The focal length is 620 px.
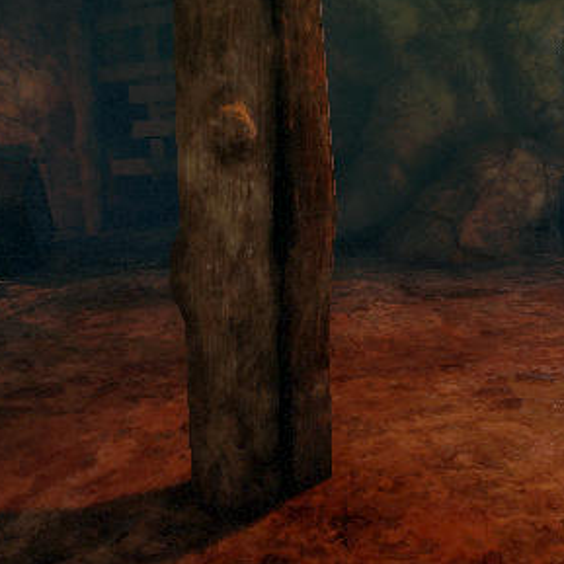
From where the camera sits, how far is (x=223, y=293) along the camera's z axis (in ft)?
7.10

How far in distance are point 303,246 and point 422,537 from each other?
3.51 ft

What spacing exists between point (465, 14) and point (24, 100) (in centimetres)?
667

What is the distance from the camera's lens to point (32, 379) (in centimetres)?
375

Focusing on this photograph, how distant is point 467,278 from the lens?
597 cm

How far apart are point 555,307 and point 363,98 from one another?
5473 mm

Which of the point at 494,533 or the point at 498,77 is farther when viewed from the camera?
the point at 498,77

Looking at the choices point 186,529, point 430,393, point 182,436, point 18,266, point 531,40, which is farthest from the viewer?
point 531,40

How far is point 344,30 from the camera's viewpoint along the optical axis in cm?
910

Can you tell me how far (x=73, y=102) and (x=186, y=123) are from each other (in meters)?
7.83

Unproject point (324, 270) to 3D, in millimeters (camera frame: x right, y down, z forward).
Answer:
(166, -49, 2340)

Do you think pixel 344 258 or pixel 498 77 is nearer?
pixel 344 258

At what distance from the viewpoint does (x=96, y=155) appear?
9.29 metres

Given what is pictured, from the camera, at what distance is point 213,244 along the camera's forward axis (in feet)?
6.92

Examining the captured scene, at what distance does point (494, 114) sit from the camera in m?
8.30

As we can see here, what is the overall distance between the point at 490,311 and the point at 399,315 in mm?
702

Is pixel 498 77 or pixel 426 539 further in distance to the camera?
pixel 498 77

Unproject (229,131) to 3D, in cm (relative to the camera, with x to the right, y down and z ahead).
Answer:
(-16, -48, 199)

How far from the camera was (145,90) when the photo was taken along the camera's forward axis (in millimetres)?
8851

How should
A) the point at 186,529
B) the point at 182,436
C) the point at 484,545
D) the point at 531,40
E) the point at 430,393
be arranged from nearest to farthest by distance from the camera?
1. the point at 484,545
2. the point at 186,529
3. the point at 182,436
4. the point at 430,393
5. the point at 531,40

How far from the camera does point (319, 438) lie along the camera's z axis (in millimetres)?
2467

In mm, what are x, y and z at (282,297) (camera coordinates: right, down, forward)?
(5, 53, 2306)

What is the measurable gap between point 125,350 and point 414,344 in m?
1.95
